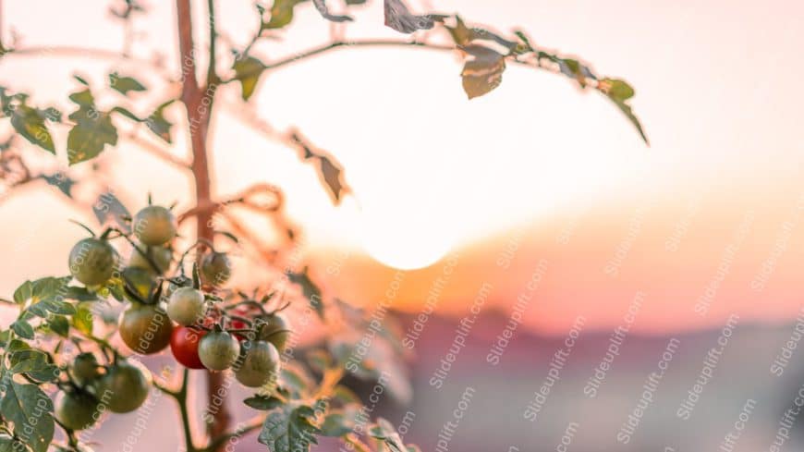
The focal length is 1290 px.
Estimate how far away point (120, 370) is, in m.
0.656
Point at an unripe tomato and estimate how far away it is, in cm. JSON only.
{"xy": [124, 387], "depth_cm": 65.3}
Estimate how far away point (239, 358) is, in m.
0.652
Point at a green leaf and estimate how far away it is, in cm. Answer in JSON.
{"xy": [89, 129], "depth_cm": 64.6}
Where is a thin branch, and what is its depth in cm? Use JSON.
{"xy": [87, 54], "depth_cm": 68.8}
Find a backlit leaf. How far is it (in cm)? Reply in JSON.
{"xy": [481, 70], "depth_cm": 60.1}
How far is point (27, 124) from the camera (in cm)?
65.4
